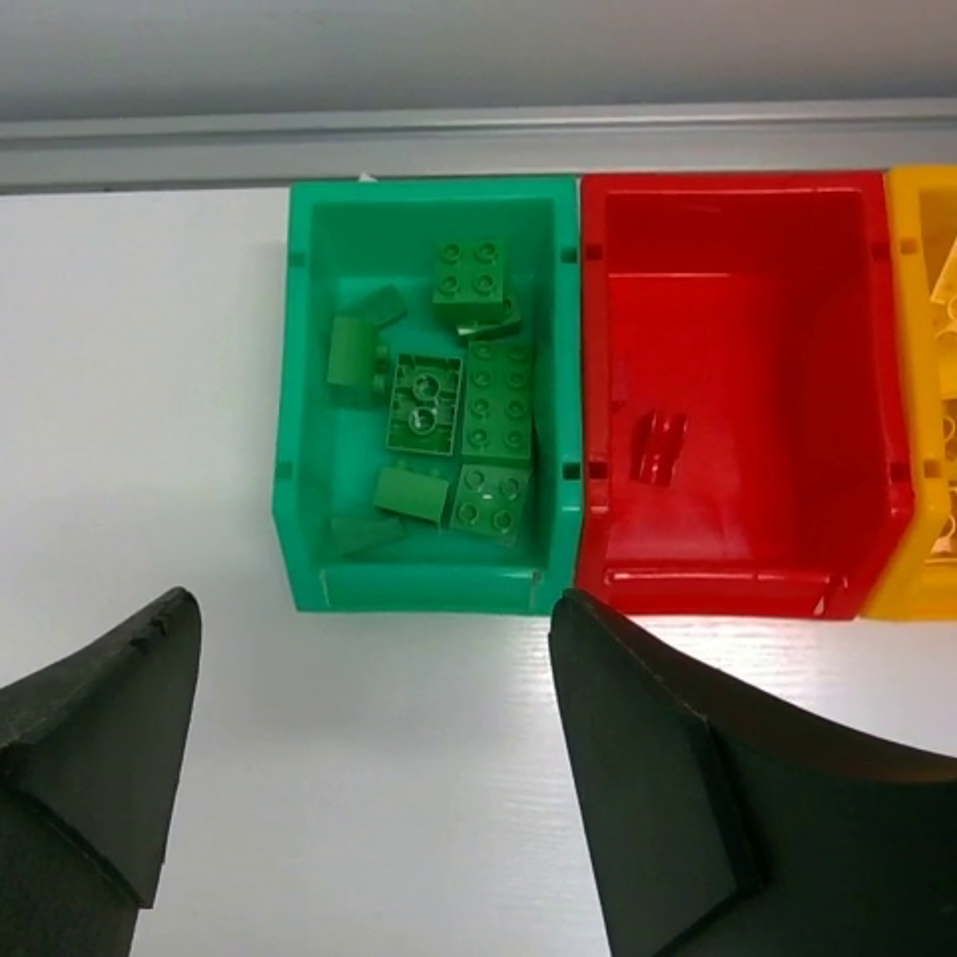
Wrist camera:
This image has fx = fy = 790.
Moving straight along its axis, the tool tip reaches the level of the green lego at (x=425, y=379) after eight inches.
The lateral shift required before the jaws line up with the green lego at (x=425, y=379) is one inch right.
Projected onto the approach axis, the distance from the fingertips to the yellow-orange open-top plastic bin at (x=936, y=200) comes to eight inches.
